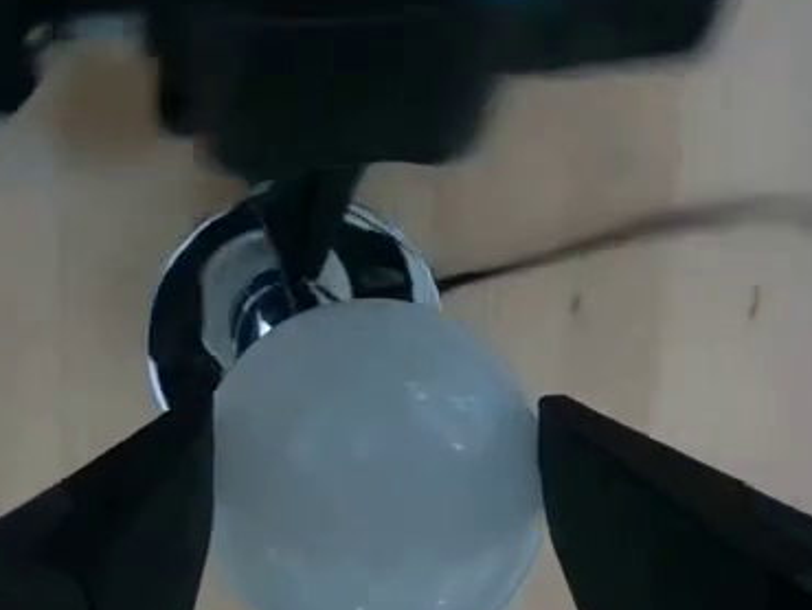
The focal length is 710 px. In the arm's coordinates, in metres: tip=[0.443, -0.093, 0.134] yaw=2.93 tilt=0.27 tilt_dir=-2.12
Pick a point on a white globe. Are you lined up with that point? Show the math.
White globe: at (380, 475)
Where the gripper would land: (372, 418)
Gap right in the picture ≈ 0.000 m
Gap up in the picture ≈ -0.006 m
Picture right, in the arm's axes = (cos(yaw), sin(yaw)) = (cos(2.93), sin(2.93)) = (-0.978, 0.210)
Picture up, in the arm's axes = (-sin(yaw), cos(yaw)) = (-0.210, -0.978)
Move = gap right * picture right + gap up * picture up = 0.000 * (-0.978, 0.210) + (-0.006) * (-0.210, -0.978) = (0.001, 0.006) m
Goal = tip + move = (0.443, -0.093) + (0.001, 0.006) = (0.444, -0.087) m
Length of the move = sqrt(0.001^2 + 0.006^2) = 0.006 m
Lined up (within 0.02 m)? 0.006 < 0.02, so yes
